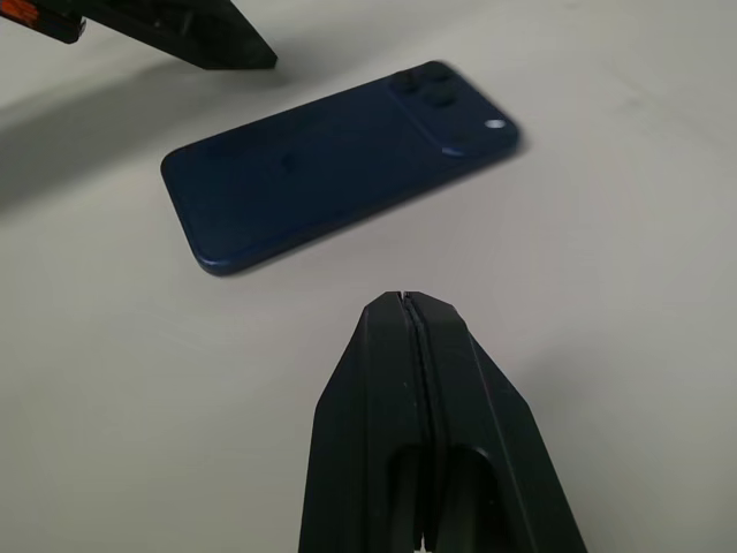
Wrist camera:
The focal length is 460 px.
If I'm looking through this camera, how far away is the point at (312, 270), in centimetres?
17.4
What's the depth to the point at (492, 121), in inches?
8.0
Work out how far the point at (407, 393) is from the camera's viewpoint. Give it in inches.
2.5
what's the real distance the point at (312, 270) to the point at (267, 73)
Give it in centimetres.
12.7
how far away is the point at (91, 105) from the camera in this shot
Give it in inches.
9.2
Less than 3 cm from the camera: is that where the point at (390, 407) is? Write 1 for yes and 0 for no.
0
